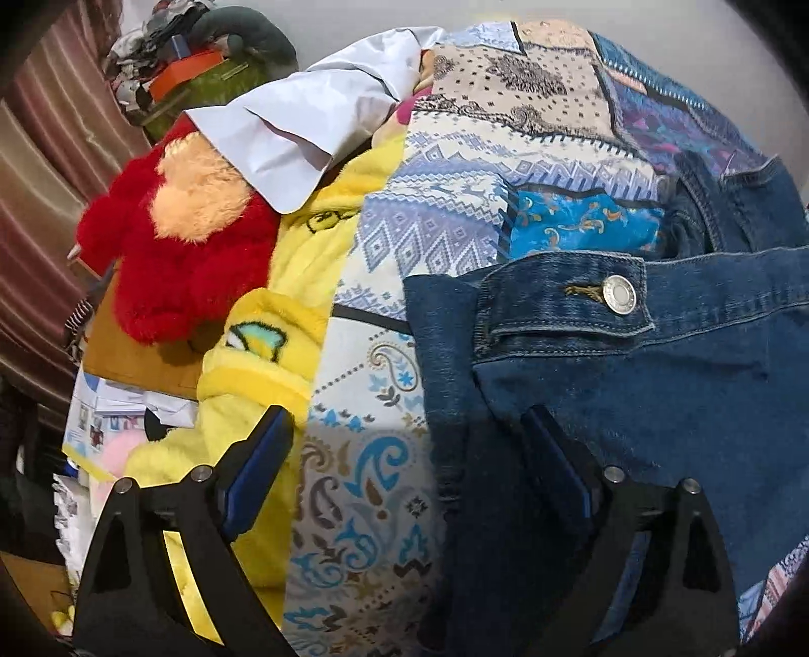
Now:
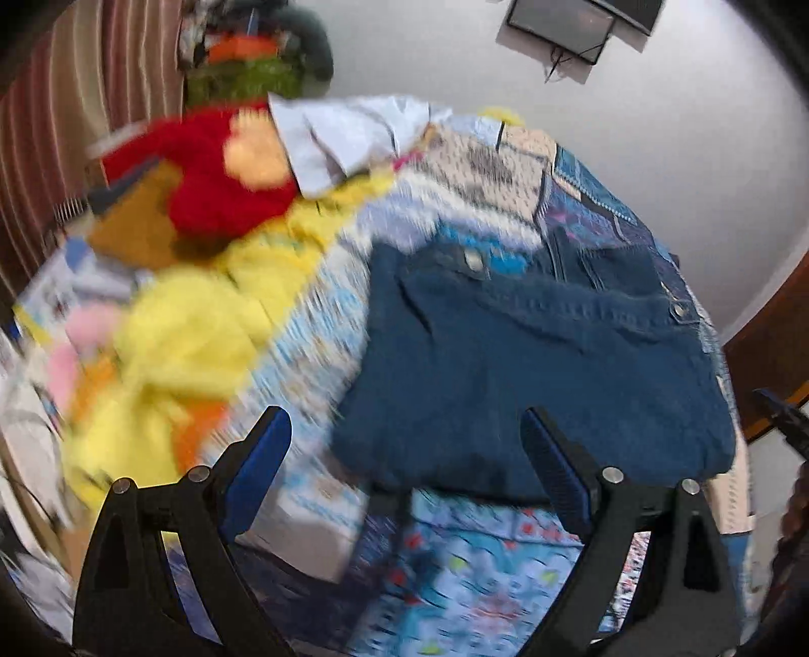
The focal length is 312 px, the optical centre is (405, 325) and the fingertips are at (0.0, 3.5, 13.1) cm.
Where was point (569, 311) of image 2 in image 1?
[748, 311]
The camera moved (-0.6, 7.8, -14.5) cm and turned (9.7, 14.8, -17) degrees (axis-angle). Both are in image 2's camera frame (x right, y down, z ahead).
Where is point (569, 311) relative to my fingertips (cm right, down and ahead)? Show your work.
In image 1: (748, 311)
Lens distortion: too large to triangulate
Depth by eye ≈ 28.5 cm
Right of the camera ≈ 16.6 cm
Down from the camera ≈ -1.4 cm
Offset = (right, down, depth) − fingertips = (16.6, -1.4, 28.5) − (0.0, 3.5, 13.1) = (16.6, -4.9, 15.4) cm
Would closing now pinch that exact spot? no
